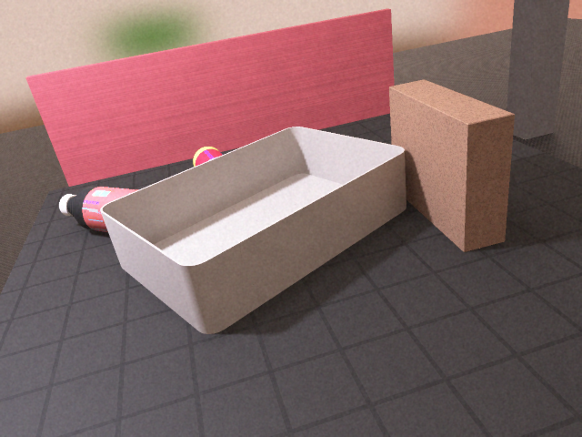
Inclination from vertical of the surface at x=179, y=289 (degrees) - 0 deg
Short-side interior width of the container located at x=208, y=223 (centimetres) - 20 centimeters
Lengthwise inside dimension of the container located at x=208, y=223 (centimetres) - 30 centimeters
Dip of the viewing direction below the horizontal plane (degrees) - 28 deg
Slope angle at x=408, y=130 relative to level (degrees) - 90 deg
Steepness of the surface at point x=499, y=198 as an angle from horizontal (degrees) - 90 deg
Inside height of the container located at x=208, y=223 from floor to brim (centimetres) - 7 centimeters
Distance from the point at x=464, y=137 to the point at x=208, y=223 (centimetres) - 33 centimeters
